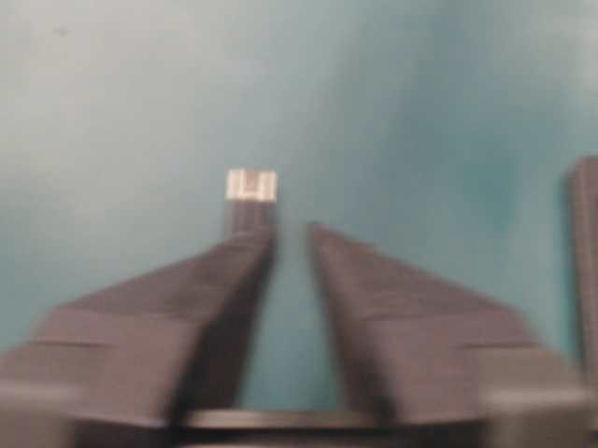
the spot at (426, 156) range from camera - 9.2 inches
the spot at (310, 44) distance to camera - 10.4 inches
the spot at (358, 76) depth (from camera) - 10.0 inches
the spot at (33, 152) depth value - 9.0 inches
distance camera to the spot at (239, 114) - 9.5 inches
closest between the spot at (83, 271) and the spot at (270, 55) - The spot at (83, 271)
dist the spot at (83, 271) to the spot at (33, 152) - 2.2 inches
